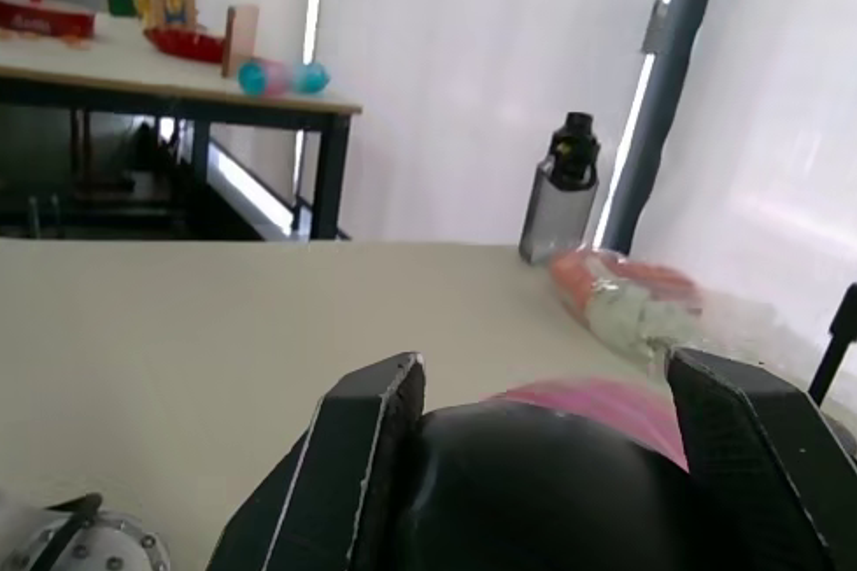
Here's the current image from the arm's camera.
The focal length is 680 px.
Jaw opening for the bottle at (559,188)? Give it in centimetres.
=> 8.7 centimetres
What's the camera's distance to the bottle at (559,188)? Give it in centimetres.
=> 91.7 centimetres
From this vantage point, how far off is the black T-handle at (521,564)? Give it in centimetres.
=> 6.3 centimetres
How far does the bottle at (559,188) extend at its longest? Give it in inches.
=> 8.1 inches
